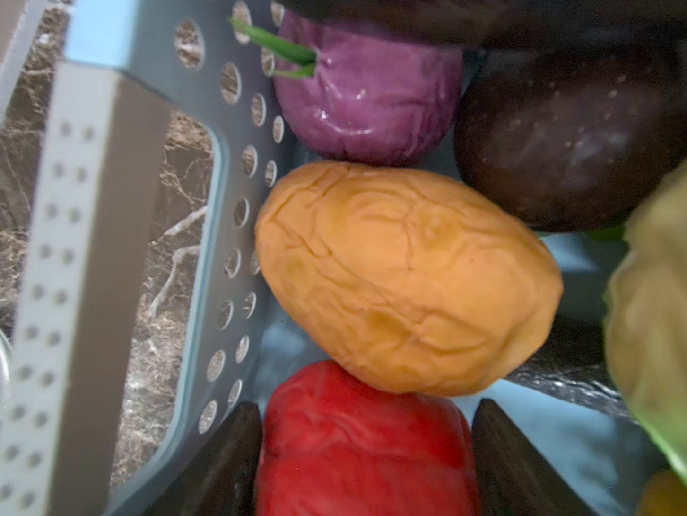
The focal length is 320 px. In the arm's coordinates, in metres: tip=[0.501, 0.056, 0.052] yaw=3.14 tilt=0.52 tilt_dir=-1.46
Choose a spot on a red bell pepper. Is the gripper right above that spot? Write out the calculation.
Red bell pepper: pixel (366, 455)
Going straight down, the gripper lands at: (361, 424)
Gap right in the image ≈ 0.002 m
Gap up in the image ≈ 0.000 m
Image right, in the arm's axes = (cos(yaw), sin(yaw)) = (cos(3.14), sin(3.14)) = (-1.000, 0.002)
Image up, in the arm's axes = (-sin(yaw), cos(yaw)) = (-0.002, -1.000)
Move = gap right × image right + gap up × image up = 0.002 × (-1.000, 0.002) + 0.000 × (-0.002, -1.000) = (-0.002, 0.000) m
Goal = tip + move = (0.501, 0.056) + (-0.002, 0.000) = (0.499, 0.056) m
Length of the move = √((-0.002)² + 0.000²) = 0.002 m
Lined up (within 0.02 m)? 0.002 < 0.02, so yes
